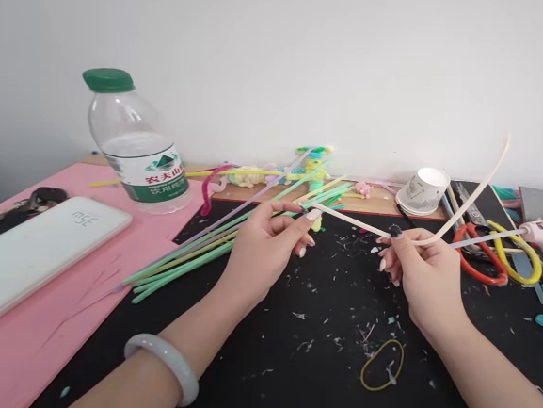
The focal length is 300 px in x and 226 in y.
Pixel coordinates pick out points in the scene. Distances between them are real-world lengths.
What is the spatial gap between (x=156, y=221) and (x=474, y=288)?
0.401m

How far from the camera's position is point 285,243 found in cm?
31.7

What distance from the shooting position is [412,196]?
0.406 m

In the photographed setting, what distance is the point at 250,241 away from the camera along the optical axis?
0.316 metres

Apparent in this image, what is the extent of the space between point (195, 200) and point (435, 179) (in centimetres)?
34.2

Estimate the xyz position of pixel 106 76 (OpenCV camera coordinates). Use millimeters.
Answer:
(-137, -148, 292)

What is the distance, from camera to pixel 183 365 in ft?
0.870

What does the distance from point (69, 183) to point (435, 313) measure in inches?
19.68

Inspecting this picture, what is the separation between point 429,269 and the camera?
26.3 cm

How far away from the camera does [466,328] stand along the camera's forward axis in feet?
0.797

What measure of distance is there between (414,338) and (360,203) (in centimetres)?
22.9

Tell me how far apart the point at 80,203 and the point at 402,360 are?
0.395 metres

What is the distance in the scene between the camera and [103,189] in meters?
0.485

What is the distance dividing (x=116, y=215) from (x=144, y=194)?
4.2 centimetres

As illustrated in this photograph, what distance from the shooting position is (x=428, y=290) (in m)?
0.256

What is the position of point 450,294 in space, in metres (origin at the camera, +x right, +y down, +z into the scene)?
(0.158, 0.110, 0.254)

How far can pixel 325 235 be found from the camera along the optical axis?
40.6 centimetres

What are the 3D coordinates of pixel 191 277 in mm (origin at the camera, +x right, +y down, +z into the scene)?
(-75, 99, 388)
